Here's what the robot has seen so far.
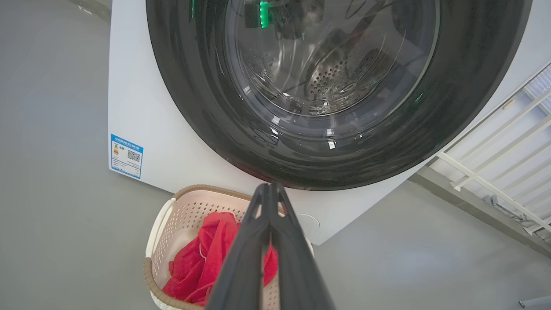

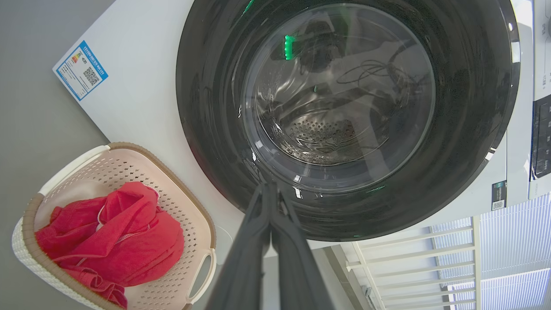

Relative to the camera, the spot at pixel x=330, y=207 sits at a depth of 15 in.
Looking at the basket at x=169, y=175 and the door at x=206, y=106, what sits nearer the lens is the door.
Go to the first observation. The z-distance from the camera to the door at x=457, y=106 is 12 in.
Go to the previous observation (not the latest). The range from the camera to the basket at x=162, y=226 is 14 in.
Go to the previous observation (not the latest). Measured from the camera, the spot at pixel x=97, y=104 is 23 in away.
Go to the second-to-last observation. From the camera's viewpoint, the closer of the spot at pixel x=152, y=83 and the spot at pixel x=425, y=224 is the spot at pixel x=152, y=83.
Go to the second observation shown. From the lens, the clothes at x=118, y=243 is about 13 in away.
